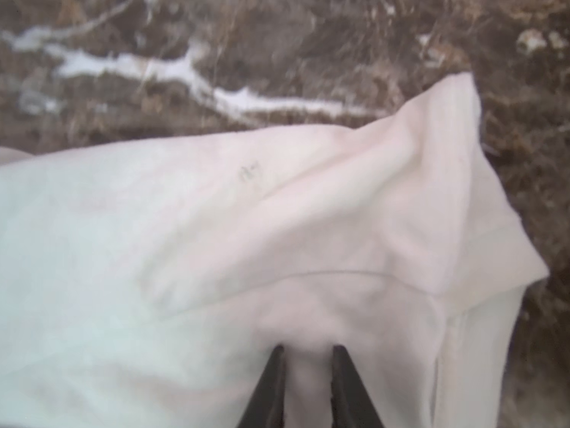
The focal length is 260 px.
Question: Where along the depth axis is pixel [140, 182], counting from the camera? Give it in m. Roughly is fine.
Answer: 0.10 metres.

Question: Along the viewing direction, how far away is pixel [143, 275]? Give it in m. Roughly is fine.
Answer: 0.10 metres.

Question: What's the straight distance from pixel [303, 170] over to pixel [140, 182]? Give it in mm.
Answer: 62 millimetres.

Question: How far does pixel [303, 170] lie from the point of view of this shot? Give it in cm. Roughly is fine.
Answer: 10 centimetres.

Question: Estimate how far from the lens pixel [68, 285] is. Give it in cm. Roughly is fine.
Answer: 10 centimetres.

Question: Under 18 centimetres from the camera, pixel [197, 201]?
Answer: Yes.

